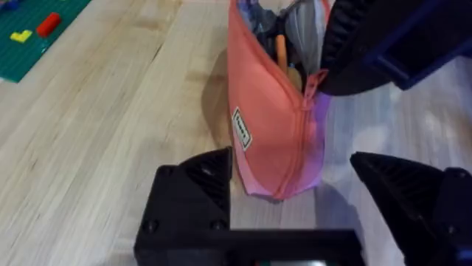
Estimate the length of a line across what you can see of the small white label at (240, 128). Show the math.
Actual span ≈ 3.3 cm
Endpoints: (234, 112), (248, 146)
Span in pixels = √((248 − 234)² + (146 − 112)²) = 37 px
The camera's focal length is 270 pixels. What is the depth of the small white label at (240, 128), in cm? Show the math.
Distance from the camera = focal length × actual span ÷ span in pixels = 270 × 3.3 ÷ 37 = 24.1 cm
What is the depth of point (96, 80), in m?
0.30
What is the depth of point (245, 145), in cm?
23.6
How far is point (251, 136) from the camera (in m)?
0.23
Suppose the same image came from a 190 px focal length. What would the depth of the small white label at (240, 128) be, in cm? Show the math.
Distance from the camera = focal length × actual span ÷ span in pixels = 190 × 3.3 ÷ 37 = 16.9 cm
